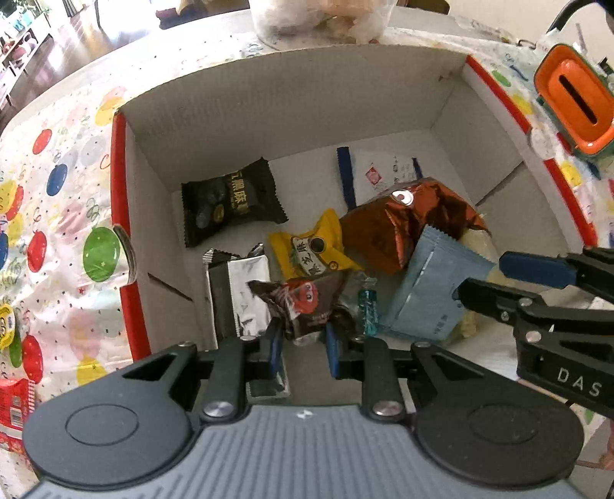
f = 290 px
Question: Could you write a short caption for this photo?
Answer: A black gripper reaches into an open box of wrapped snacks on a polka-dot cloth.

Question: By what amount is the silver-black bar near (238, 292) deeper than the spot at pixel (285, 283)? A rough figure will do. Don't use digits.
Answer: Four centimetres.

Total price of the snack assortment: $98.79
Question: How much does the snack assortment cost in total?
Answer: The snack assortment costs $98.79 in total.

Question: Can you tell how far the teal candy near (368, 307) is from the camera? A rough figure will do. Don't use digits.
Answer: Twenty centimetres.

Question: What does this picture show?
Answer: It shows a dark gripper holding a small brown wrapper over an open white box with several colourful packets inside, set on a spotted cloth.

